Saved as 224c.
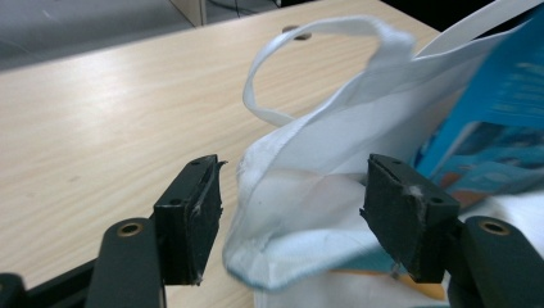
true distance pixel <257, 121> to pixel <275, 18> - 285 millimetres
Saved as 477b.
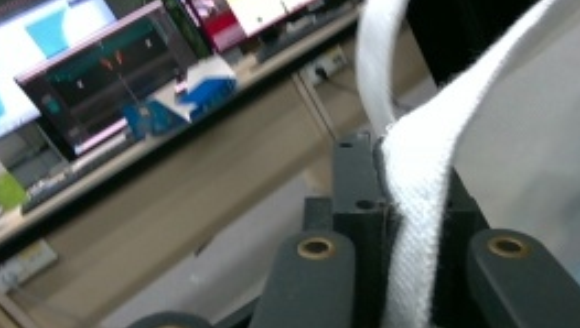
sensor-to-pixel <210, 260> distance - 2245 millimetres
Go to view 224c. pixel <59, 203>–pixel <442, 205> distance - 296 millimetres
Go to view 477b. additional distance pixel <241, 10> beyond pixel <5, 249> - 902 millimetres
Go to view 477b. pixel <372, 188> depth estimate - 86 millimetres
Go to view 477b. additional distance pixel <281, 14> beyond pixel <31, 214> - 906 millimetres
